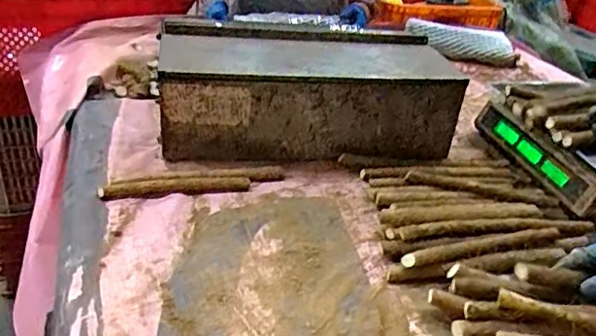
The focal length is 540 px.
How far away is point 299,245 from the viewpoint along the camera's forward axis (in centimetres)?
76.3

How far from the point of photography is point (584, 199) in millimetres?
830

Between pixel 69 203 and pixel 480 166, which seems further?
pixel 480 166

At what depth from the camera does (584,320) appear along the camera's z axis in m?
0.600

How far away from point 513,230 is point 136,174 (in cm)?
57.1

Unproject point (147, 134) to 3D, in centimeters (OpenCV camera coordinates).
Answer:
(-26.7, -5.9, 95.4)

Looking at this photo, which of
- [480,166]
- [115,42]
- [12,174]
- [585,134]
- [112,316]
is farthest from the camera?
[12,174]

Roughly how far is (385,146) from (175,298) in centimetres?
46.3

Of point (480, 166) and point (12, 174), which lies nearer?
point (480, 166)

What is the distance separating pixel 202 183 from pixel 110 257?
19.8 centimetres

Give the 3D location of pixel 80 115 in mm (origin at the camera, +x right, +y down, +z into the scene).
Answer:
(-388, -94, 961)

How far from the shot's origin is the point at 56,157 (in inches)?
36.48

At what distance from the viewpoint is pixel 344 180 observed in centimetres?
90.4

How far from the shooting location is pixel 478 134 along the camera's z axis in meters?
1.067

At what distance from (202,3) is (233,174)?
608mm

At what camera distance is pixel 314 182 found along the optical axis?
89.9 cm

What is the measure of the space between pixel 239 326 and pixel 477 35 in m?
1.014

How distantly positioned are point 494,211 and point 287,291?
34.7 centimetres

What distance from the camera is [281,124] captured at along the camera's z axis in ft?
2.927

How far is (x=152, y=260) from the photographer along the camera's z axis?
2.258ft

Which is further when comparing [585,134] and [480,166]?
[480,166]

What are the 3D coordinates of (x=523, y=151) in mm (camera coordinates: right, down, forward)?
(401, -28, 958)

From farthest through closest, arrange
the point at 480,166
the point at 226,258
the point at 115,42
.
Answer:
the point at 115,42 > the point at 480,166 > the point at 226,258
